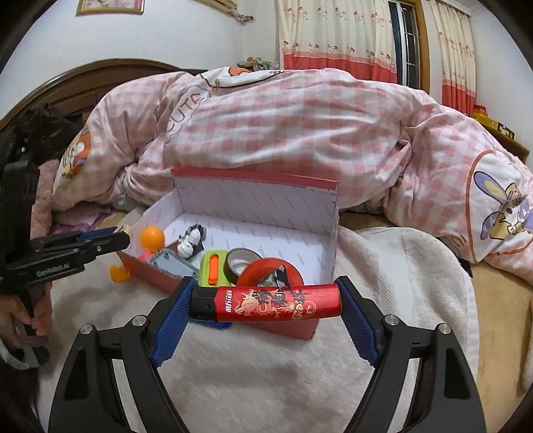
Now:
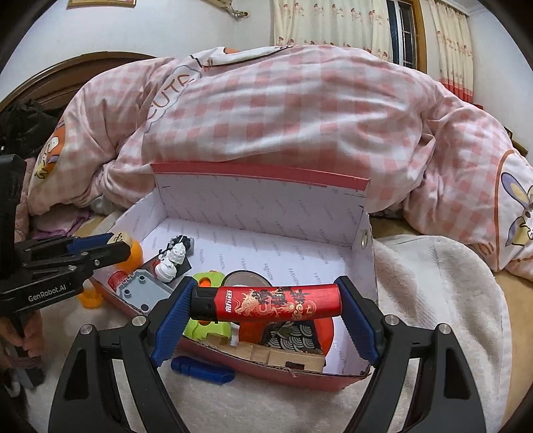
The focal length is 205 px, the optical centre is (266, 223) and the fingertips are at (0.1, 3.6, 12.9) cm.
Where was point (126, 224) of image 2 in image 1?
[150, 217]
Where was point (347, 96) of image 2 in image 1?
[324, 115]
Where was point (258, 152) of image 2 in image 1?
[254, 161]
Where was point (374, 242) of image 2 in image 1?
[347, 230]
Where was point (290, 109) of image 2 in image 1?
[278, 128]
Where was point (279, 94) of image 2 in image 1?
[271, 116]
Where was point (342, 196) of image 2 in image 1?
[318, 194]
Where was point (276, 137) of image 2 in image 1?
[268, 150]
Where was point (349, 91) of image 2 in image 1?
[326, 111]
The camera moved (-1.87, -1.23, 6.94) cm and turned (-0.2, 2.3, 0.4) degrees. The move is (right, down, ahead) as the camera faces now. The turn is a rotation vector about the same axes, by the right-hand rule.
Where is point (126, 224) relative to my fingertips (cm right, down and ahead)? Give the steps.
In image 1: (150, 217)
Lens distortion: too large to triangulate
Depth ≈ 22.2 cm
Right of the camera ≈ -18.2 cm
Down from the camera ≈ 0.1 cm
Offset = (right, down, depth) − fingertips = (-18.2, 0.1, 22.2) − (0.1, 3.6, 12.9) = (-18.3, -3.5, 9.3) cm
Between the fingers? no
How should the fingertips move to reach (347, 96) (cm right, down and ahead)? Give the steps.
In image 1: (324, 115)
Lens distortion: too large to triangulate
Depth ≈ 17.4 cm
Right of the camera ≈ 8.5 cm
Down from the camera ≈ -13.5 cm
Offset = (right, down, depth) − fingertips = (8.5, -13.5, 17.4) − (0.1, 3.6, 12.9) = (8.4, -17.1, 4.5) cm
Between the fingers? no
